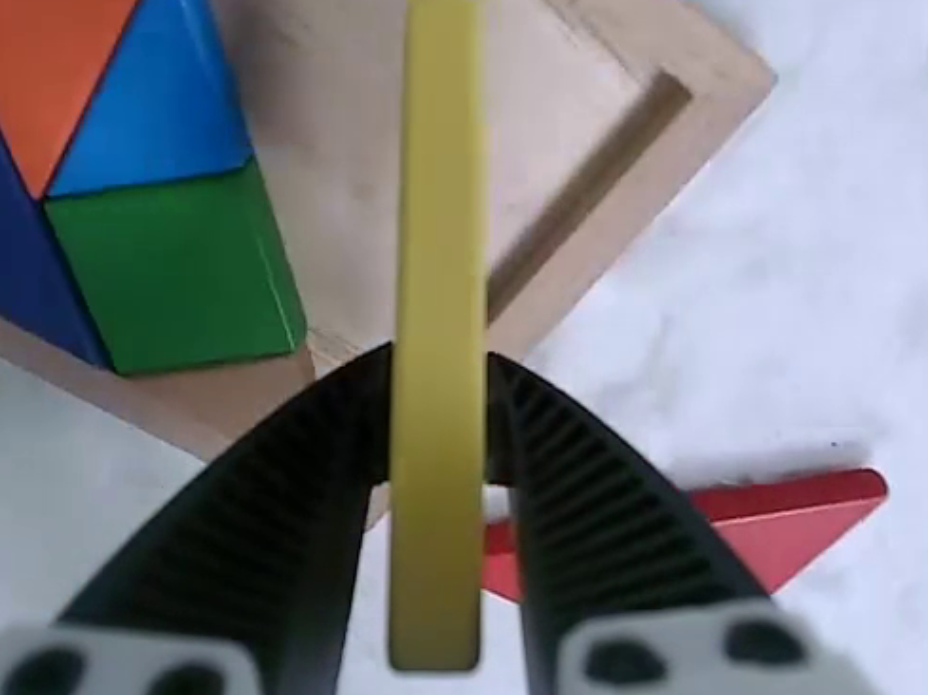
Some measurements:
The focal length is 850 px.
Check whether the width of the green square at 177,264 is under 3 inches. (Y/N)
Y.
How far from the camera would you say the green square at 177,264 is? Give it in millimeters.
153 millimeters.
